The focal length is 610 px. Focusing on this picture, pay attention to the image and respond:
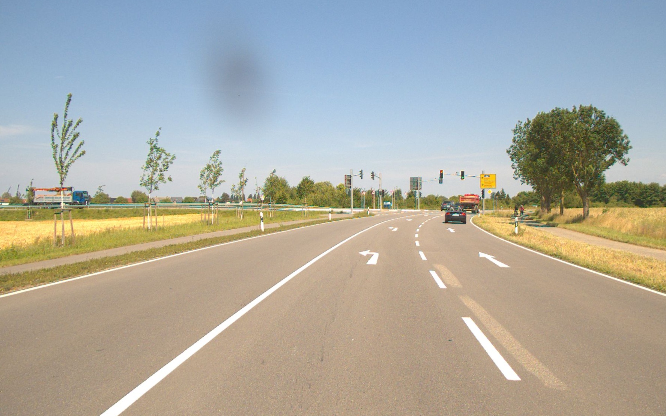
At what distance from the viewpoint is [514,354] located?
627 cm

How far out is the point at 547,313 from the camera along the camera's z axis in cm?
864

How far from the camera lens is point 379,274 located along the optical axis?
13.4m

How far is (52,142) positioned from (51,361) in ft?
75.7

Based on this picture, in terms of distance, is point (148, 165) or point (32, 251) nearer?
point (32, 251)

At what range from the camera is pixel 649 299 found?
10191mm

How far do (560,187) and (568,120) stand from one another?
17411 millimetres

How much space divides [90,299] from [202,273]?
357 cm

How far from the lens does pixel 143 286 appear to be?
11.1 meters

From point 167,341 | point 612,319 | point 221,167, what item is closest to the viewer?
point 167,341

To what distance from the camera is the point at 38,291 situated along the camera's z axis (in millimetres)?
10268

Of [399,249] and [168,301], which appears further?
[399,249]

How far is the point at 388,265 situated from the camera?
15.3m

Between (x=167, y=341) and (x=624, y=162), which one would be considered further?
(x=624, y=162)

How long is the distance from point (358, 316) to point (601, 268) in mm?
9569

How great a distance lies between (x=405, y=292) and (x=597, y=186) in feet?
142

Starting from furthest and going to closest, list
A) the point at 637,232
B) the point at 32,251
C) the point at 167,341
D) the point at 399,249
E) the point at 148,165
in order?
the point at 148,165, the point at 637,232, the point at 32,251, the point at 399,249, the point at 167,341

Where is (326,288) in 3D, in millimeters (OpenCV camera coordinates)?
(-121, 1399, 11013)

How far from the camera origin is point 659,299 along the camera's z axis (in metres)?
10.3

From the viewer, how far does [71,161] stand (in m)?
26.8

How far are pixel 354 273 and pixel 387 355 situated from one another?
7.45 metres

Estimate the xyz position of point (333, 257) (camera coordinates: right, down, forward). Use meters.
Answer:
(0.01, 1.36, 17.39)

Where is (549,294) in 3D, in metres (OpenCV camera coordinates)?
(3.81, 1.45, 10.58)
